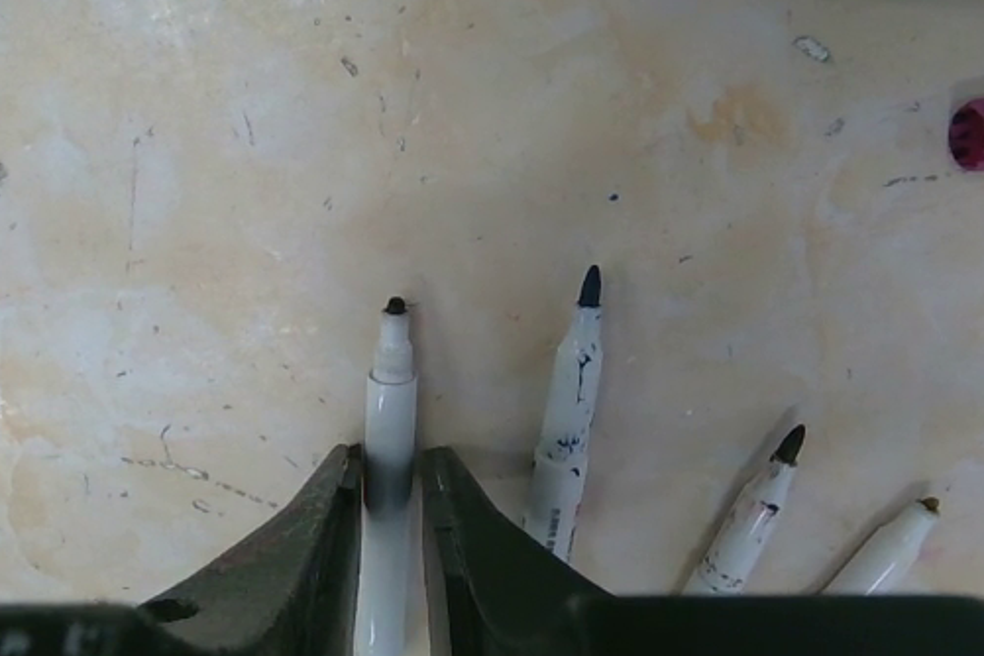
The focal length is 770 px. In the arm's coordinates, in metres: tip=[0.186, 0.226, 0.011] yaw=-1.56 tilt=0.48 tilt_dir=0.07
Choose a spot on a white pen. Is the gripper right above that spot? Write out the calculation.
White pen: at (721, 574)
Spot straight below the gripper: (395, 454)
Error right in the picture: about 0.064 m
Error up in the picture: about -0.021 m
Picture right, in the arm's axes = (cos(yaw), sin(yaw)) = (cos(-1.56), sin(-1.56)) = (0.011, -1.000)
Picture up, in the arm's axes = (-sin(yaw), cos(yaw)) = (1.000, 0.011)
Move = error right * picture right + error up * picture up = 0.064 * (0.011, -1.000) + (-0.021) * (1.000, 0.011) = (-0.020, -0.064) m
Target = tip + move = (0.186, 0.226) + (-0.020, -0.064) = (0.166, 0.162) m
Length of the move = sqrt((-0.020)^2 + (-0.064)^2) = 0.067 m
Lined up (within 0.02 m)? 0.067 >= 0.02, so no
